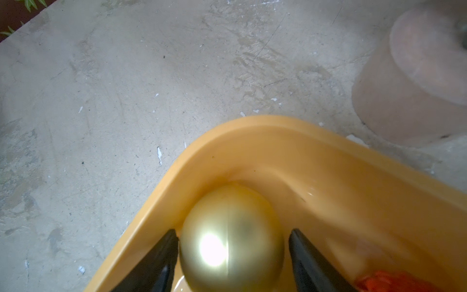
From the end effector fingertips to the gold ornament at <231, 252> it is 2.2 centimetres.
